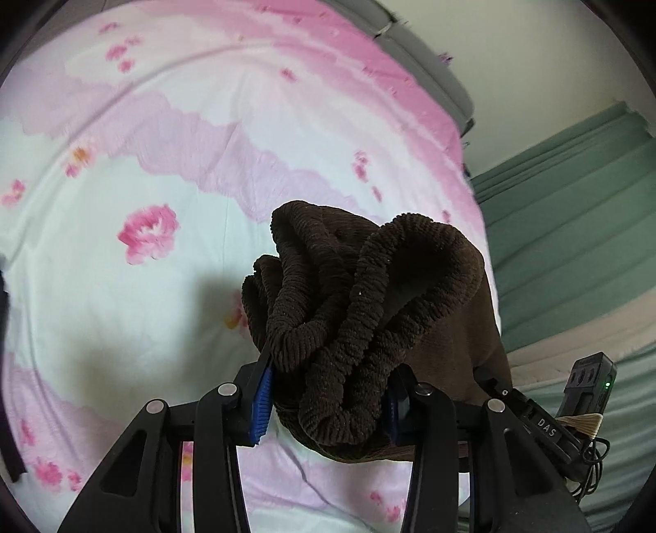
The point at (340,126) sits 0.459 meters from the camera.
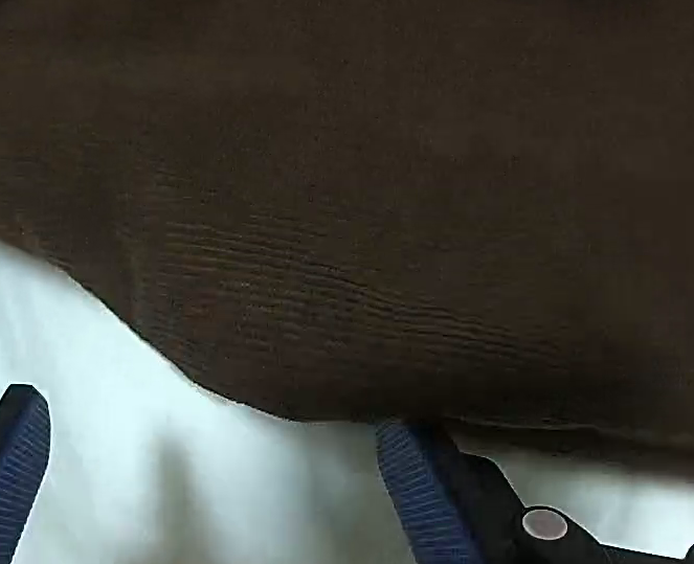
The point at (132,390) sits 0.206 meters from the camera.
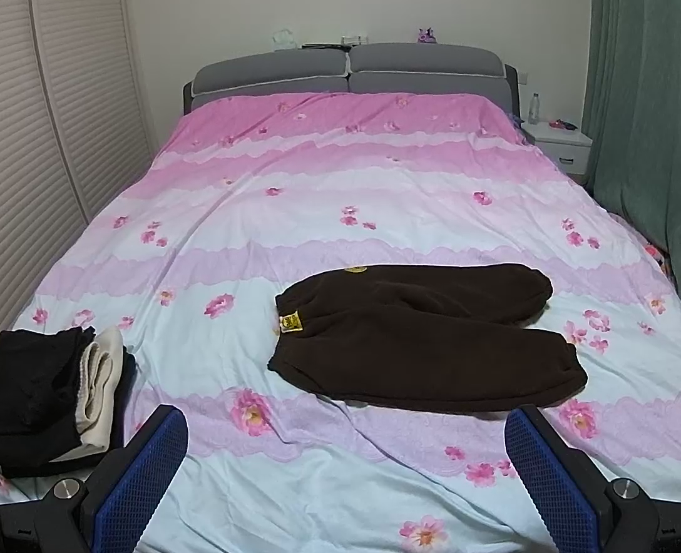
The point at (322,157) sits 1.272 meters from the camera.
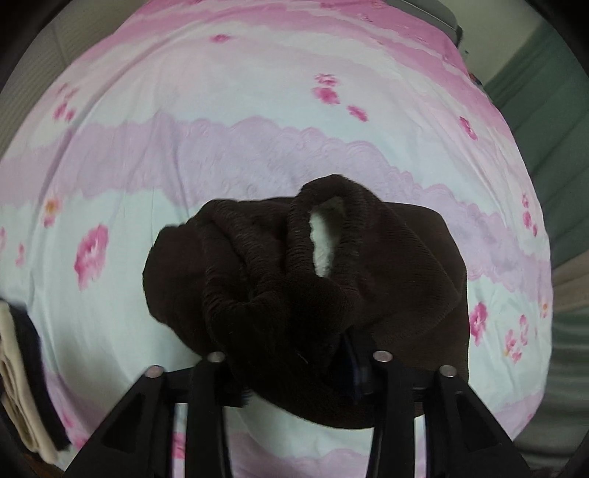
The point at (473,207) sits 0.295 meters from the camera.
